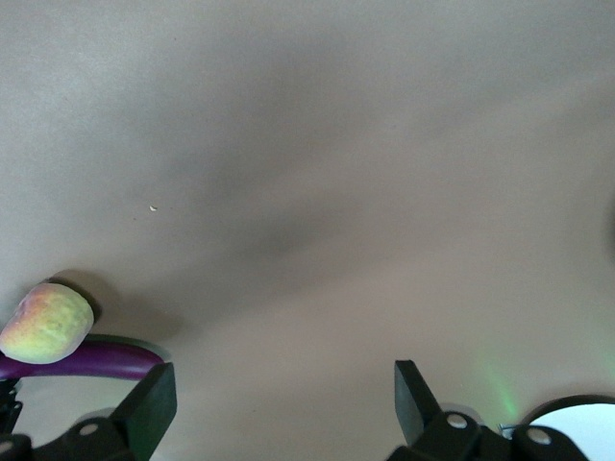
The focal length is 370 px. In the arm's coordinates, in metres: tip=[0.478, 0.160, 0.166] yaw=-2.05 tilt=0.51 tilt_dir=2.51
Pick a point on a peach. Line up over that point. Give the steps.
Peach: at (52, 321)
Going straight down, the gripper lands at: (311, 183)
Error right in the image ≈ -0.240 m
Error up in the image ≈ -0.124 m
Image right, in the arm's axes = (cos(yaw), sin(yaw)) = (cos(-2.05), sin(-2.05)) = (-0.461, -0.887)
Image up, in the arm's axes = (-sin(yaw), cos(yaw)) = (0.887, -0.461)
Move = error right * image right + error up * image up = -0.240 * (-0.461, -0.887) + (-0.124) * (0.887, -0.461) = (0.001, 0.270) m
New position = tip + move = (0.478, 0.160) + (0.001, 0.270) = (0.479, 0.430) m
Length of the move = sqrt(0.001^2 + 0.270^2) = 0.270 m
Lined up before moving (within 0.02 m)? 0.270 >= 0.02, so no
